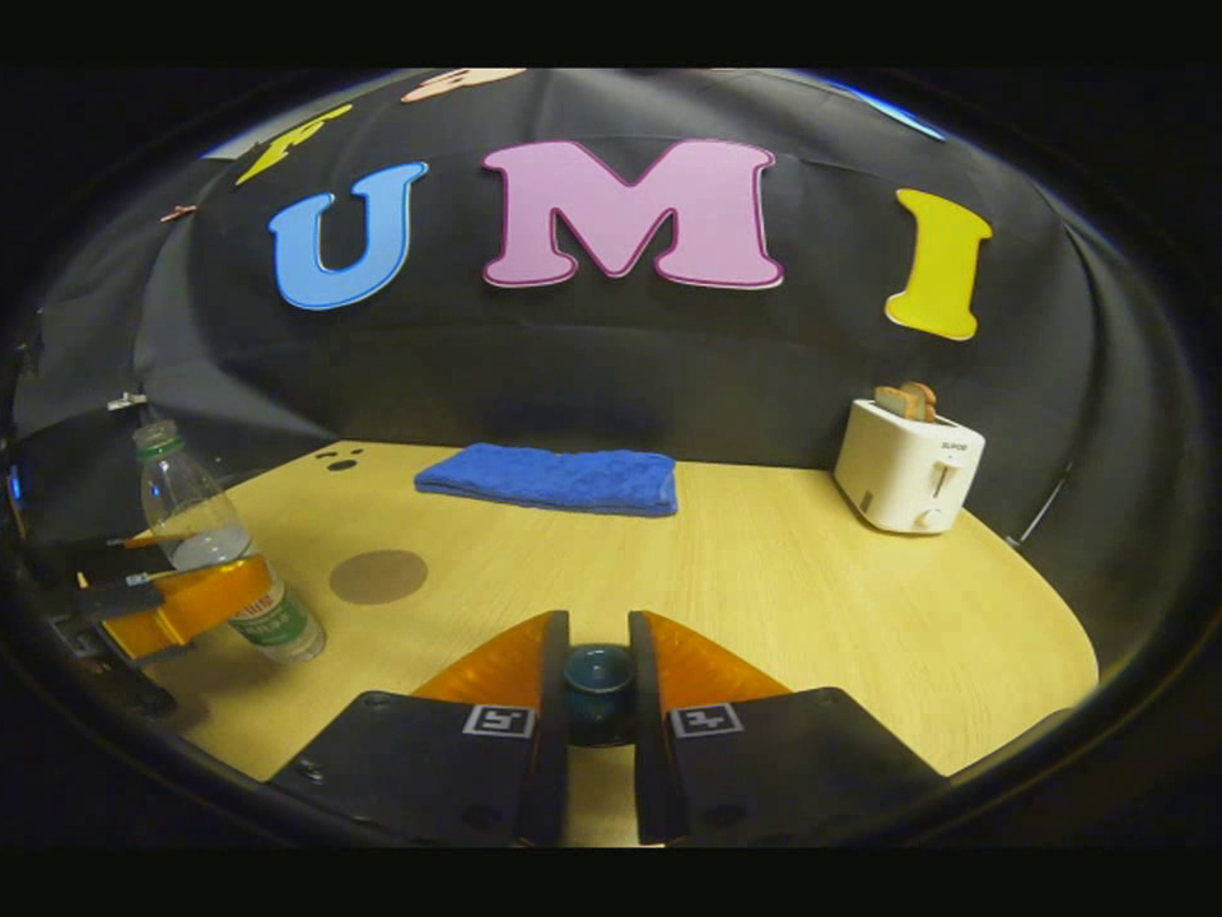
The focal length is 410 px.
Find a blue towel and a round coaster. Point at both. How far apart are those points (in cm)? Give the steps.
Blue towel: at (546, 480), depth ≈ 56.1 cm
Round coaster: at (377, 576), depth ≈ 35.6 cm
Difference in the image plane ≈ 18.3 cm
Depth difference = 56.1 − 35.6 = 20.5 cm
Distance = √(difference in the image plane² + depth difference²) = √(18.3² + 20.5²) = 27.5 cm
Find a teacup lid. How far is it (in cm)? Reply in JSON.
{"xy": [598, 673], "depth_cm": 10.6}
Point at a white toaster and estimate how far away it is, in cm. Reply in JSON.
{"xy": [909, 466], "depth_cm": 40.0}
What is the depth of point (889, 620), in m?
0.282
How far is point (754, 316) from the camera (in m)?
0.509
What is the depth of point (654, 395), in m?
0.602
